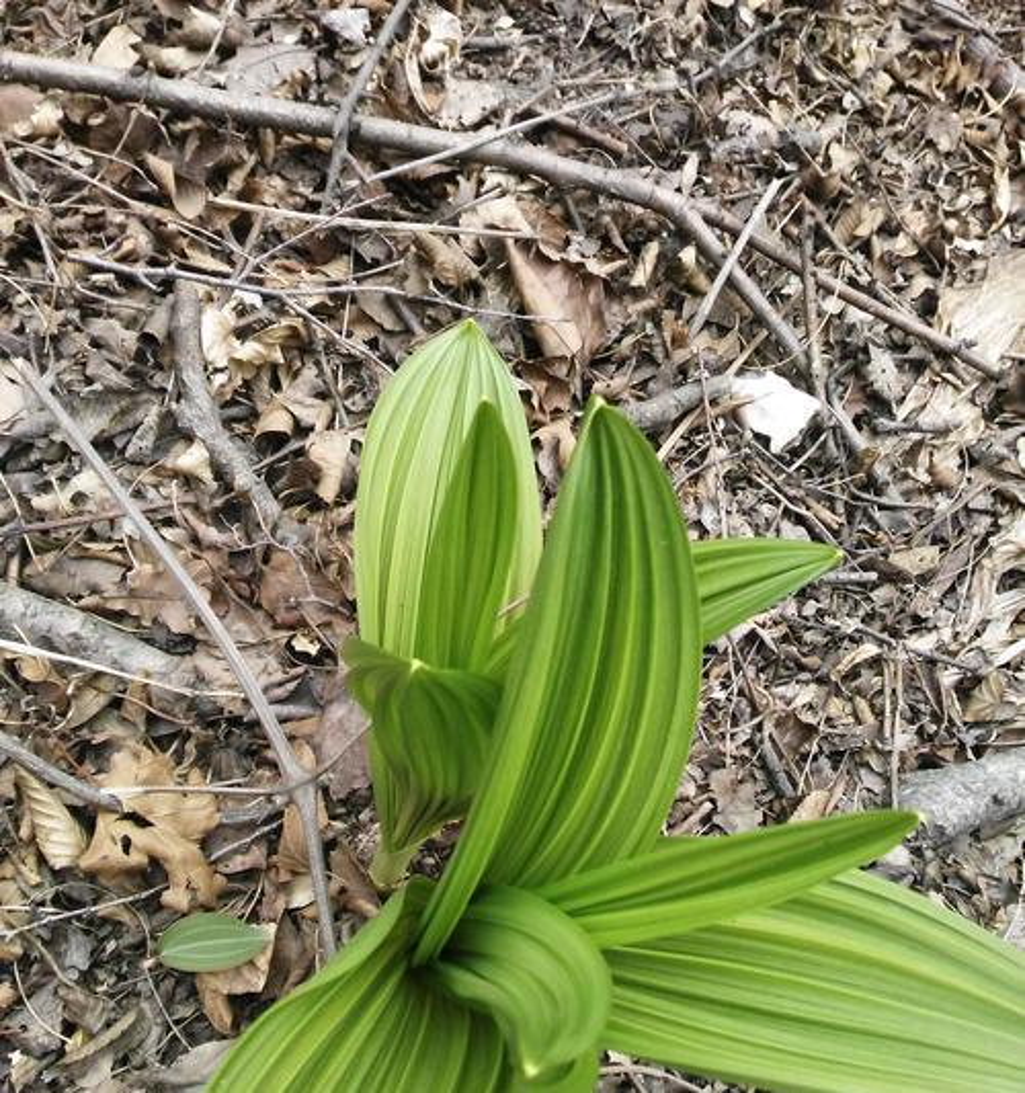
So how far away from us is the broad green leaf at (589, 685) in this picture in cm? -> 62.0
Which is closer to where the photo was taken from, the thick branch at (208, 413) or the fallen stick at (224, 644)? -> fallen stick
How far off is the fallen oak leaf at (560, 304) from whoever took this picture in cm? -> 95.2
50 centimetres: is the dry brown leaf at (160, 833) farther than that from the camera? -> yes
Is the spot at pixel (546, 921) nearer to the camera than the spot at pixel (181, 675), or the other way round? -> spot at pixel (546, 921)
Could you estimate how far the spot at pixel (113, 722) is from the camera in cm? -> 79.6
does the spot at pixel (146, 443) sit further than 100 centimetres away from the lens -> no
